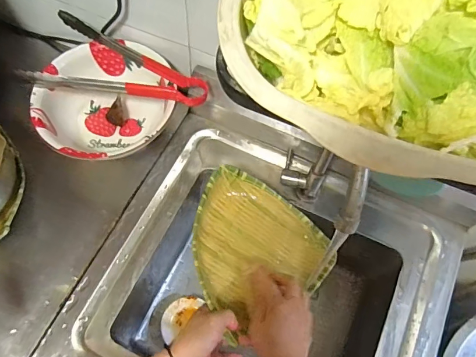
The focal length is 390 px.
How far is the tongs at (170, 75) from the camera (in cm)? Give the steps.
Edge pixels: (58, 15), (209, 90)
Physical size ≈ 27.2 cm
Size in pixels = sqrt((209 - 58)^2 + (90 - 15)^2) = 169 px
Distance from the camera = focal length * physical size / size in pixels = 390 * 27.2 / 169 = 62.8 cm
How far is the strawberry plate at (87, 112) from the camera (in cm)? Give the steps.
Edge pixels: (29, 103), (175, 103)
Physical size ≈ 24.8 cm
Size in pixels = 175 - 29 = 146 px
Distance from the camera = focal length * physical size / size in pixels = 390 * 24.8 / 146 = 66.2 cm
